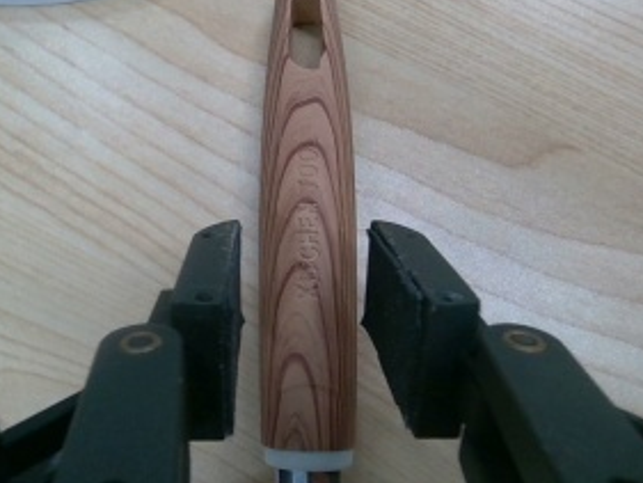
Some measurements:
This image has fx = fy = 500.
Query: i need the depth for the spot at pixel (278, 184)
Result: 9.8 centimetres
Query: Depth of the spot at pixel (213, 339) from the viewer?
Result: 7.2 centimetres
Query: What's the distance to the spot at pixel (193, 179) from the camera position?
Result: 13.3 centimetres
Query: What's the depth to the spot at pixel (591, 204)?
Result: 13.9 centimetres
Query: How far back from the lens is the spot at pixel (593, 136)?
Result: 14.2 centimetres
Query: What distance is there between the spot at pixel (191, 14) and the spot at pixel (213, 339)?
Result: 10.8 centimetres
